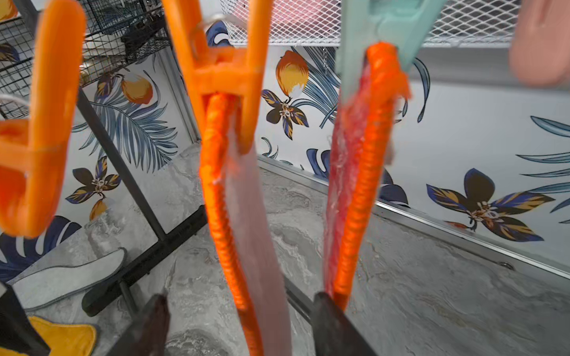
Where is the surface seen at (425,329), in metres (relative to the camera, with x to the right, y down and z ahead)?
(0.166, 0.170, 0.370)

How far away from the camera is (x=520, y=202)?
0.413 meters

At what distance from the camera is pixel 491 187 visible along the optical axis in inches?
16.59

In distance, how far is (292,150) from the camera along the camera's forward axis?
0.620 meters

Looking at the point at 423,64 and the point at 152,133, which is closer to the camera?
the point at 423,64

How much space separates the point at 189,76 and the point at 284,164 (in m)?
0.579

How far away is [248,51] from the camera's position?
0.064 meters

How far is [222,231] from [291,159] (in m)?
0.566

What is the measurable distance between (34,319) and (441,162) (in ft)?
2.314

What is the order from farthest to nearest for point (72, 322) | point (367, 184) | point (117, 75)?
1. point (117, 75)
2. point (72, 322)
3. point (367, 184)

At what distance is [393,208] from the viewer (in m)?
0.517

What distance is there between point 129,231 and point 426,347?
533mm

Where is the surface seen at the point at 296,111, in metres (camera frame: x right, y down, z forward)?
(0.019, -0.129, 0.543)

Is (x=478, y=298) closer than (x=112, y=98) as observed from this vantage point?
Yes

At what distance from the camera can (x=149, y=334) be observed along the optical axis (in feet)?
0.239

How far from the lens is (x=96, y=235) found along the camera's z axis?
533 mm

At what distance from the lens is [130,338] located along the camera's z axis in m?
0.068
